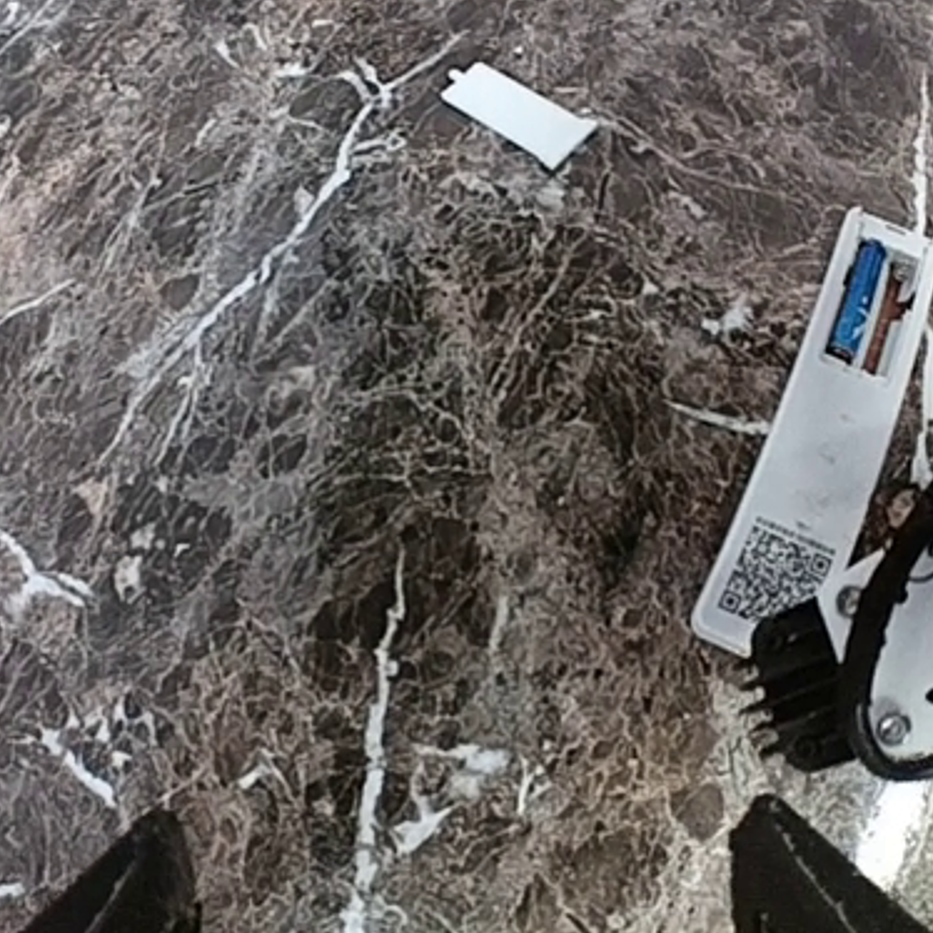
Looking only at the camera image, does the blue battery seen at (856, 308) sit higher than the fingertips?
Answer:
yes
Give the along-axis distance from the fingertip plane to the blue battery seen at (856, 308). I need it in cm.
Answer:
17.4
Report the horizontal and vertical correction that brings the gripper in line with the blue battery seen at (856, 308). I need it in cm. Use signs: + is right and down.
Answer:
[+12.5, -1.4]
